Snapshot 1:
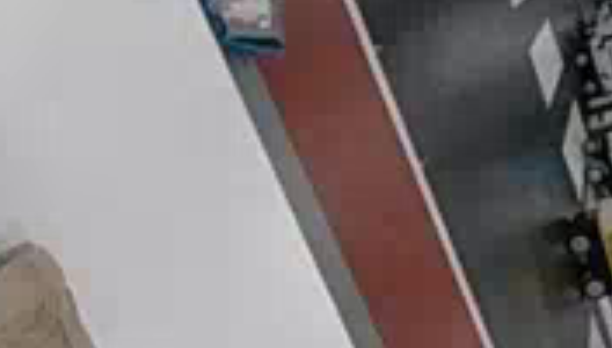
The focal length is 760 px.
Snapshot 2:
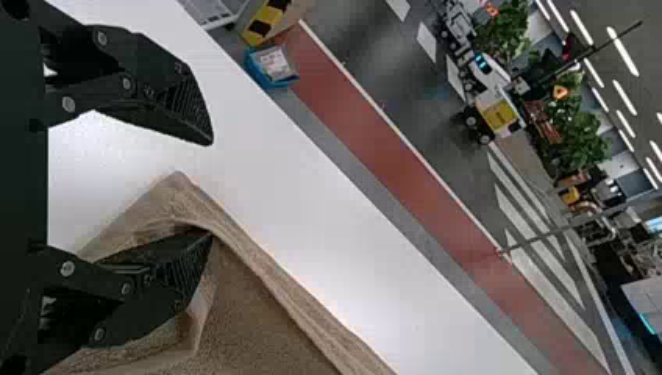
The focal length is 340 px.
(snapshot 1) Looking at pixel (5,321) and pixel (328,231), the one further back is pixel (328,231).
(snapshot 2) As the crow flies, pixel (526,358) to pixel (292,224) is two hundred ninety-seven centimetres.
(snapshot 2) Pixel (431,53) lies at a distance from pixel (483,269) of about four hundred seventy centimetres.
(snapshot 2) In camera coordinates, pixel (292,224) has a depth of thirty-three centimetres.
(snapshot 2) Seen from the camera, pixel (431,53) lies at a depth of six hundred twenty-five centimetres.
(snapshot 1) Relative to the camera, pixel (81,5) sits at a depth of thirty-nine centimetres.
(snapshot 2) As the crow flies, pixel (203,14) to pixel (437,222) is two hundred nine centimetres.
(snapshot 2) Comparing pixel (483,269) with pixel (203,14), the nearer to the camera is pixel (203,14).
